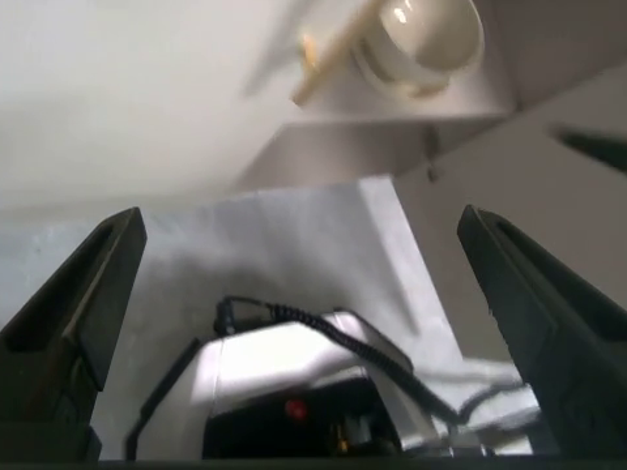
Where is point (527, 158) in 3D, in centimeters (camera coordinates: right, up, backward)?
(30.6, 11.0, -64.3)

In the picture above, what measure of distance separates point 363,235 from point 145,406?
594 millimetres

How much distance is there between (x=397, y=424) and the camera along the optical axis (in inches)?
26.00

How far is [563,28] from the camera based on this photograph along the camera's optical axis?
0.573m

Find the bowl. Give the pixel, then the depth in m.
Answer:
(419, 37), 0.559 m

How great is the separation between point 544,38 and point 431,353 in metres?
0.671

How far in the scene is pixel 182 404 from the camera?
532 millimetres

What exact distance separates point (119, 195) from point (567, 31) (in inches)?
23.71

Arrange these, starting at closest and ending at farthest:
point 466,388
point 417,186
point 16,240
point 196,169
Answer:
point 196,169, point 16,240, point 417,186, point 466,388

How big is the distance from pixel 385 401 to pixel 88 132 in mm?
557

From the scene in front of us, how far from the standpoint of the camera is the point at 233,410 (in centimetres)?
55.6

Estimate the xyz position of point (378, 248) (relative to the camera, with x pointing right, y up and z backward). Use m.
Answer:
(0.144, -0.031, -0.988)

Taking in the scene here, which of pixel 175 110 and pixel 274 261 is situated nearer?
pixel 175 110

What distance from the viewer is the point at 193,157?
0.433 meters

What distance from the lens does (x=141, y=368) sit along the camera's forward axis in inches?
28.63

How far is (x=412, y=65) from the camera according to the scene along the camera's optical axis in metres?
0.481

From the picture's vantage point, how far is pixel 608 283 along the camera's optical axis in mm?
608

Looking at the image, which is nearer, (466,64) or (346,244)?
(466,64)
